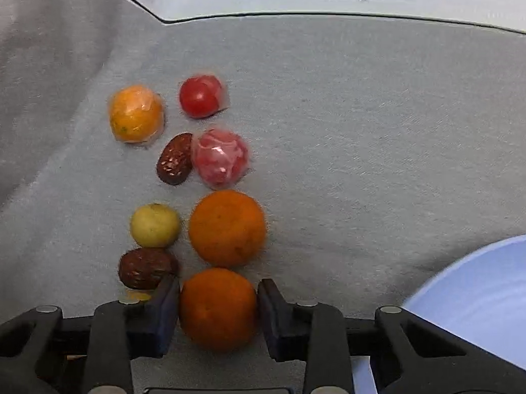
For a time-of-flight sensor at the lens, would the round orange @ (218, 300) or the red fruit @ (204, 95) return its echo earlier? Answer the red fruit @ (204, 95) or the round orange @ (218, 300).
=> the round orange
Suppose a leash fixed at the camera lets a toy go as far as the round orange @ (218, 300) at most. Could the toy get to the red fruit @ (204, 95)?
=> no
